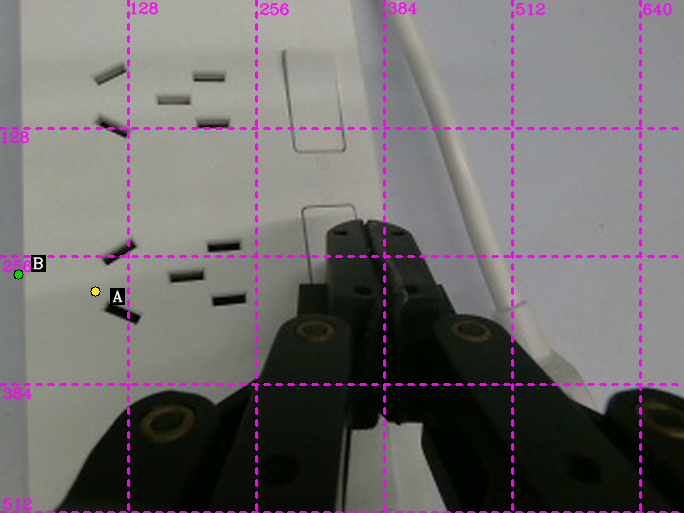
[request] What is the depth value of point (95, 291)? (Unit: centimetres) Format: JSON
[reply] {"result_cm": 10.1}
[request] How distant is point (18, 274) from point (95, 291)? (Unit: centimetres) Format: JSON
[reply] {"result_cm": 3.5}
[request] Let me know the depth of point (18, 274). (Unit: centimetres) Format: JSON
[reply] {"result_cm": 11.9}
